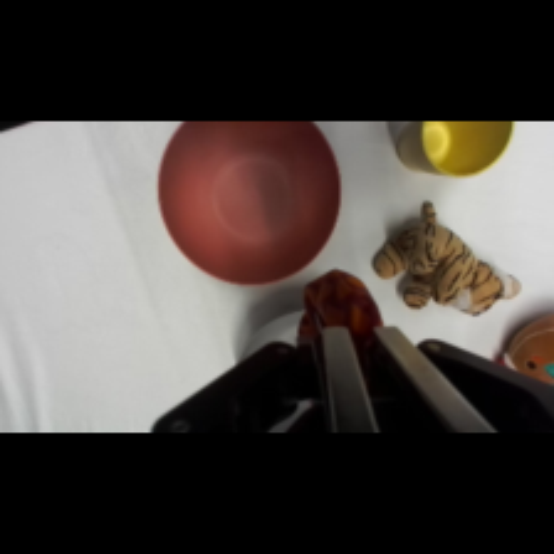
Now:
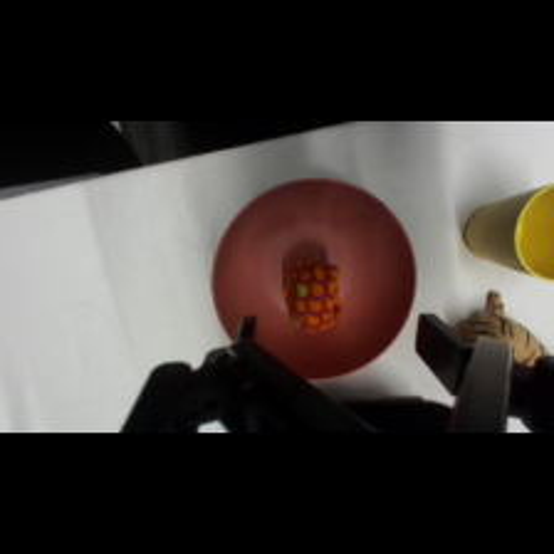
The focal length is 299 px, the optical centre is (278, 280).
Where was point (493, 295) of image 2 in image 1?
[426, 205]
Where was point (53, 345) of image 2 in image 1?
[36, 276]
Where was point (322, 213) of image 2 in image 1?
[262, 135]
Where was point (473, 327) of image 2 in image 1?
[407, 235]
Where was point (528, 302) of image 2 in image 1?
[460, 211]
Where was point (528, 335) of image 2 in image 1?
[451, 235]
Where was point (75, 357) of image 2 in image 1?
[57, 286]
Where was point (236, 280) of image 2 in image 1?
[186, 203]
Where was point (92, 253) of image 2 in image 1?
[58, 189]
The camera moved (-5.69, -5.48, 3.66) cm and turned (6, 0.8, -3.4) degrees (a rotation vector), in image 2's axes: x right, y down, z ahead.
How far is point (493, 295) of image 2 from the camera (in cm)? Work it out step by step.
In image 1: (426, 205)
Lens distortion: small
Without the rotation = (426, 205) rotated by (-6, -0.8, 3.4) degrees = (421, 246)
Disparity in x = 421 - 493 = -72 px
Pixels from centre = 421 - 278 = 143 px
Depth = (focal length × move right - pixels from centre × move ahead) / disparity = (299 × (-5.69) - 143 × 3.66) / (-72) = (-1701.31 - 523.38) / (-72) = -2224.69 / (-72) = 30.9 cm
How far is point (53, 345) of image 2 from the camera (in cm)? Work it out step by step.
In image 1: (36, 276)
Lens distortion: small
Without the rotation = (36, 276) rotated by (-6, -0.8, 3.4) degrees = (28, 293)
Disparity in y = 293 - 345 = -52 px
Pixels from centre = 293 - 280 = 13 px
Depth = (focal length × move down - pixels from centre × move ahead) / disparity = (299 × (-5.48) - 13 × 3.66) / (-52) = (-1638.52 - 47.58) / (-52) = -1686.1 / (-52) = 32.4 cm
